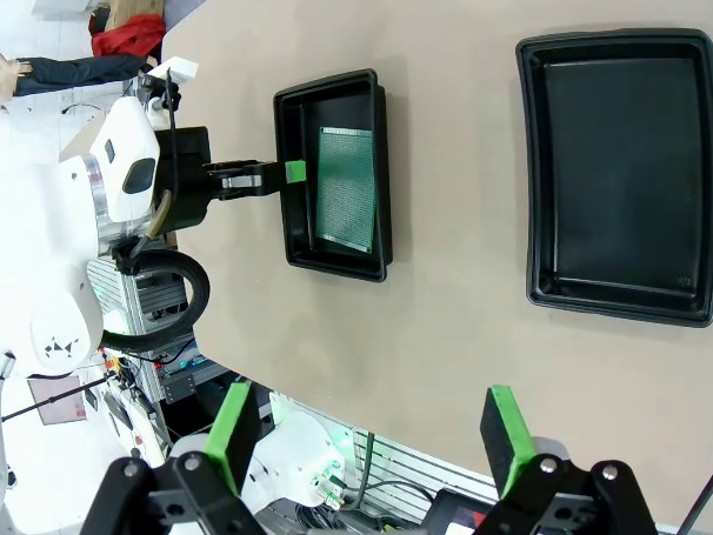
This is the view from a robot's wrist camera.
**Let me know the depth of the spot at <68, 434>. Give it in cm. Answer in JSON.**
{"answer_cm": 226.8}

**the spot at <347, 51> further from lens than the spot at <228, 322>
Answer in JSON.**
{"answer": false}

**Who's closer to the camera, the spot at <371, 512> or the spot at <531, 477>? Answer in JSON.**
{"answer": "spot at <531, 477>"}

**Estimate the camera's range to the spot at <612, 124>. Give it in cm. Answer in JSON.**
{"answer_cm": 24.3}

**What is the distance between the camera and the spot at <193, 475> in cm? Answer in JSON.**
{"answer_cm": 8.8}

